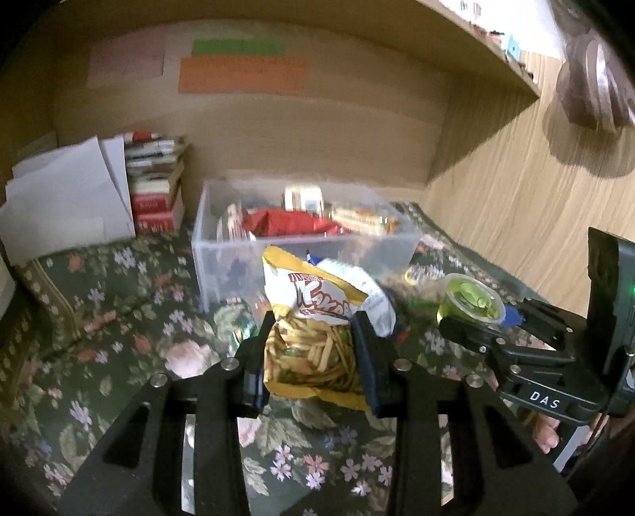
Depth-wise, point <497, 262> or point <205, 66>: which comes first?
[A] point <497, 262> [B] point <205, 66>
B
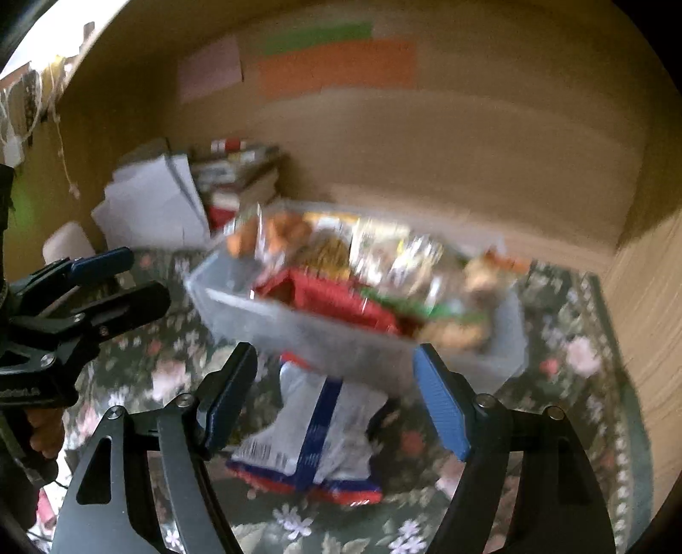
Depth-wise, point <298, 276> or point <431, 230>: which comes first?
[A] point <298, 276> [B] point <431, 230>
A
